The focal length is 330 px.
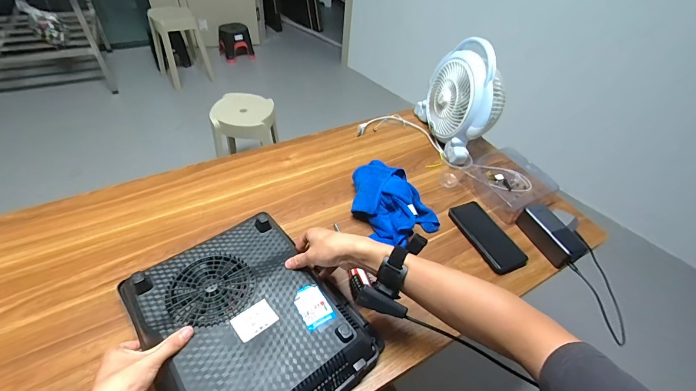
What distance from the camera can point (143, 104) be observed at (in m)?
2.41

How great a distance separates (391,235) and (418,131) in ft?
1.39

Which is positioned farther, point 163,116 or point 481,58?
point 163,116

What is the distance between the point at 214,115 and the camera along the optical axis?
4.525ft

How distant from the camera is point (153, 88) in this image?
95.41 inches

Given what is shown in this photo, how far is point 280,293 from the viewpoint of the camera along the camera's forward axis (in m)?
0.50

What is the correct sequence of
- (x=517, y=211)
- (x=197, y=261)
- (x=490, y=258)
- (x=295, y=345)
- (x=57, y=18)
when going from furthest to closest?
(x=57, y=18) > (x=517, y=211) > (x=490, y=258) > (x=197, y=261) > (x=295, y=345)

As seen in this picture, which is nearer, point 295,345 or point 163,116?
point 295,345

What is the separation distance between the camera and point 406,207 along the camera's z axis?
646 millimetres

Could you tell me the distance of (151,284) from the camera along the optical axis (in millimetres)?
498

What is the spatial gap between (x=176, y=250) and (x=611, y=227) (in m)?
2.15

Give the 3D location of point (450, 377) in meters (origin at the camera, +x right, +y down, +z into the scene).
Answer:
(0.270, 0.482, 0.870)

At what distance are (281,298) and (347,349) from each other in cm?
12.2

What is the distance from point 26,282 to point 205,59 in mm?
2255

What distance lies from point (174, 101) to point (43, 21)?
79.1 cm

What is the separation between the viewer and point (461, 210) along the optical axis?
0.73 m

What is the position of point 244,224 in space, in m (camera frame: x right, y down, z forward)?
(-0.192, 0.054, 0.608)

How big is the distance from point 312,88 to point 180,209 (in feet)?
6.43

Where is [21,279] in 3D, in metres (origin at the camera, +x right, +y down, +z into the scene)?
(-0.546, 0.140, 0.550)

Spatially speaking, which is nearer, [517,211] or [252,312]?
[252,312]

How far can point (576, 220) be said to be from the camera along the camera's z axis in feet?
2.37

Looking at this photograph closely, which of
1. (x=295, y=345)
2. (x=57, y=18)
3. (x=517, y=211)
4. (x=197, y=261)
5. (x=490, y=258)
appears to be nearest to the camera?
(x=295, y=345)

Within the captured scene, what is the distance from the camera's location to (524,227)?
2.356ft
